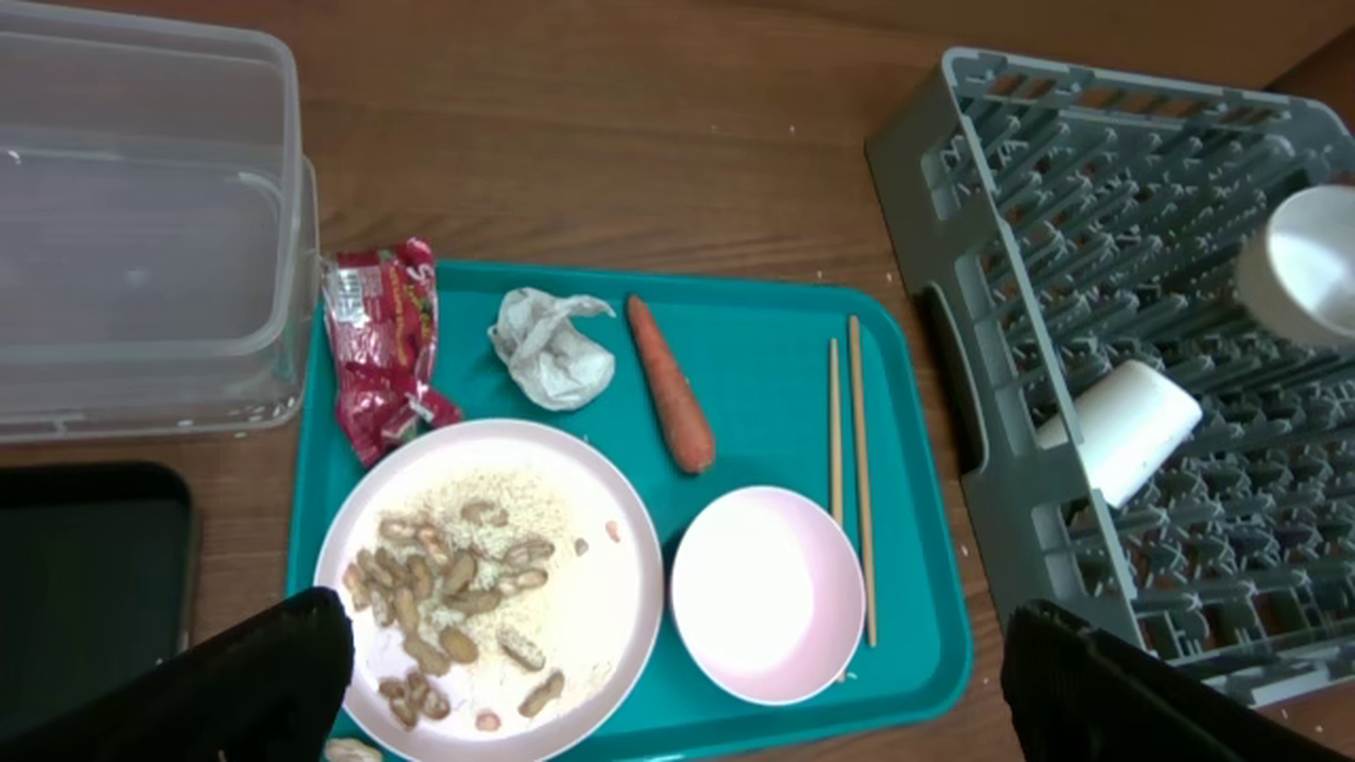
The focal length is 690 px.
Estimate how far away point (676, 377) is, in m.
0.45
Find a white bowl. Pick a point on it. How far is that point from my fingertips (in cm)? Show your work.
Where the fingertips would meet: at (672, 625), depth ≈ 9.5 cm
White bowl: at (769, 589), depth ≈ 43.1 cm
Ahead = object depth - fingertip depth = 43.1 - 9.5 = 33.6 cm
Right of the fingertips ≈ 5.7 cm
Down from the fingertips ≈ 9.6 cm
Total distance = sqrt(ahead^2 + right^2 + down^2) = sqrt(33.6^2 + 5.7^2 + 9.6^2) = 35.4 cm
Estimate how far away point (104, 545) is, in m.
0.35
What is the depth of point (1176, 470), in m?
0.54
